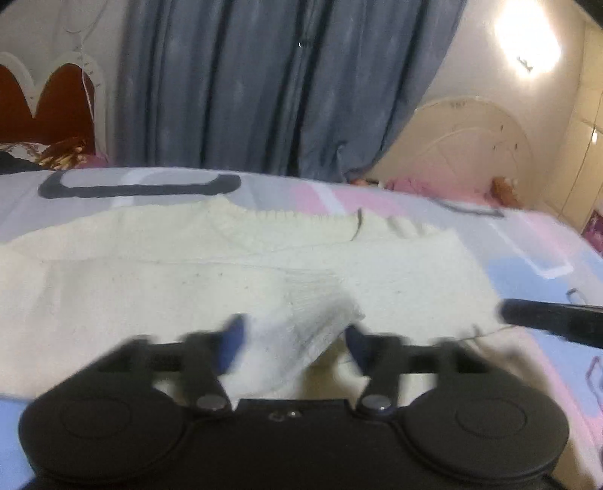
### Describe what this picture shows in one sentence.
A cream knitted garment lies on a bed with a patterned cover in a bedroom, with a black gripper in the foreground.

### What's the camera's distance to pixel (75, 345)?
0.120 m

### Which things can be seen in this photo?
In view are a cream knitted garment, a patterned bed cover, a curtain, headboards, a bright light on the wall and a black gripper.

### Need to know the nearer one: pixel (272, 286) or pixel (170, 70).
pixel (272, 286)

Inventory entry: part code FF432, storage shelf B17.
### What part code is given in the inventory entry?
Part code FF432

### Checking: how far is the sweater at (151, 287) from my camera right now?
0.164 m

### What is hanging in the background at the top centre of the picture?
It is a grey-blue curtain.

